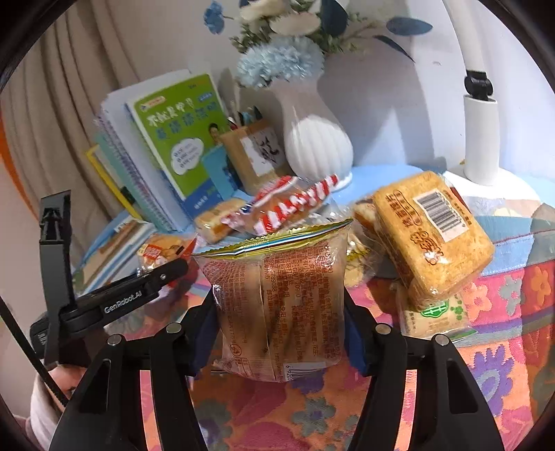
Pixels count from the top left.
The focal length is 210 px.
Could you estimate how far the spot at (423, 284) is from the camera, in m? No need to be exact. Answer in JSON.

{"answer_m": 0.08}

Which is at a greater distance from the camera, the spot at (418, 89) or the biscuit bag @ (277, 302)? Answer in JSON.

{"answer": "spot at (418, 89)"}

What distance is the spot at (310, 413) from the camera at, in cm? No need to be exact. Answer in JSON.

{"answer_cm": 9}

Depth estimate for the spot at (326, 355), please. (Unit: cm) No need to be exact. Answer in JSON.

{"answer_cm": 9}

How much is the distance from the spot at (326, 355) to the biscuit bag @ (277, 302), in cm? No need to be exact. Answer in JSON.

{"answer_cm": 4}

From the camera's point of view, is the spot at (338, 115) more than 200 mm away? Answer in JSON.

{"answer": true}

